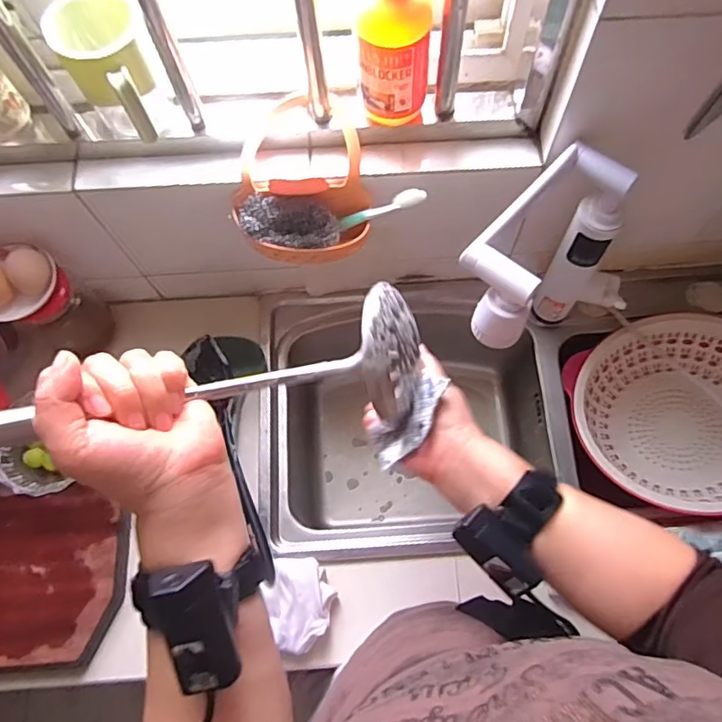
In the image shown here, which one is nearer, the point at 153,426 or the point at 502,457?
the point at 153,426

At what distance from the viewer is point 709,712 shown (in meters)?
0.22

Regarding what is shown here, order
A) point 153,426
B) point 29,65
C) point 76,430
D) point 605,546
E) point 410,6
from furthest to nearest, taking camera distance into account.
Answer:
point 29,65
point 410,6
point 605,546
point 153,426
point 76,430

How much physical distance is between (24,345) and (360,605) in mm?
588

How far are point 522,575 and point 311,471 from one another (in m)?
0.55

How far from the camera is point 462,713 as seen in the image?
0.27 m

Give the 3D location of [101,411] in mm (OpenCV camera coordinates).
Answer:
(-144, 29, 308)

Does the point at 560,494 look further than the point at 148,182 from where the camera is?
No

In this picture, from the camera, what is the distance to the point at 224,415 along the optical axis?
0.72 meters

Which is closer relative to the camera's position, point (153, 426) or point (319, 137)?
point (153, 426)

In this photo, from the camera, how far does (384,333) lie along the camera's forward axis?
1.346ft

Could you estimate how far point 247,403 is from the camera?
2.459 ft

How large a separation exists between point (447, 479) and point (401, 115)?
14.55 inches

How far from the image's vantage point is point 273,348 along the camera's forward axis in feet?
2.62

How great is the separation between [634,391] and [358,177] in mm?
526

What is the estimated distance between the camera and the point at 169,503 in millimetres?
310

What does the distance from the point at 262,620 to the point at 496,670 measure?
0.493ft

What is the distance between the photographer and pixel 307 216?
0.61 m

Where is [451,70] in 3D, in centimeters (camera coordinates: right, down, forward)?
(9.1, -28.4, 54.9)

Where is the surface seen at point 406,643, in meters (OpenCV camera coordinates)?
(0.040, 0.247, 0.452)

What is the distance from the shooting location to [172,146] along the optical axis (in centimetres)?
62.9

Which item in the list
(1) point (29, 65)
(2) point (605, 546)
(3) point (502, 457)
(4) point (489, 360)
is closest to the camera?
(2) point (605, 546)

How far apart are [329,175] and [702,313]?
56.2 centimetres
